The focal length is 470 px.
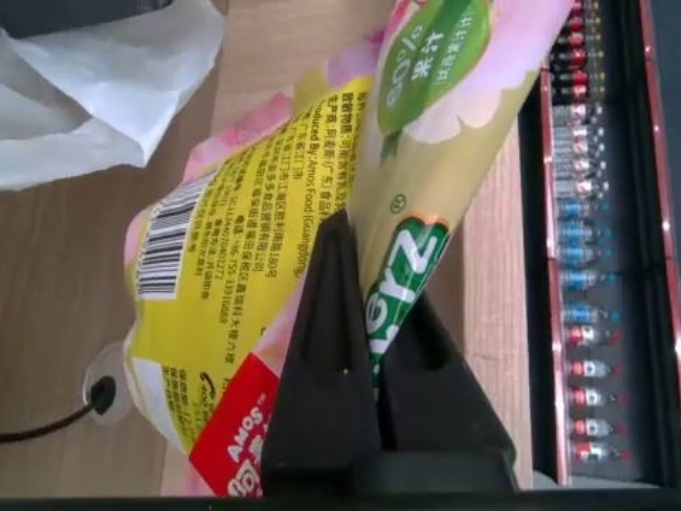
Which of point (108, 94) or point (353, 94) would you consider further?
point (108, 94)

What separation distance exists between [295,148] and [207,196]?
34 millimetres

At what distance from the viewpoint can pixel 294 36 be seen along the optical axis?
1.373 ft

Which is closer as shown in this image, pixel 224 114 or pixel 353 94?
pixel 353 94

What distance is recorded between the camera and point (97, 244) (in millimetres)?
306

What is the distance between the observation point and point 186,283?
0.141m

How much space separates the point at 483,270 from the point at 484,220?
0.022 m

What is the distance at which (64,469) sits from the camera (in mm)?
284

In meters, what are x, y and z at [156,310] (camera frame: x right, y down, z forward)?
(-0.060, 0.018, 0.146)

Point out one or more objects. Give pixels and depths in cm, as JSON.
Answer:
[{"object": "counter", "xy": [37, 312], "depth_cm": 26.1}, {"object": "snack bag", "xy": [271, 243], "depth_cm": 13.0}]

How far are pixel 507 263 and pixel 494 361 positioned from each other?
42mm

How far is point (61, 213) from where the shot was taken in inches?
10.93

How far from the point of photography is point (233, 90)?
1.368 ft

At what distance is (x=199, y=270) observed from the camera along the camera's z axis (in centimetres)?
13.9

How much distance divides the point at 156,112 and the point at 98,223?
4.68 inches

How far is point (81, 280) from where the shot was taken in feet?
0.960

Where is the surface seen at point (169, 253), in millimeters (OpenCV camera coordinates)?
(-56, -1, 147)
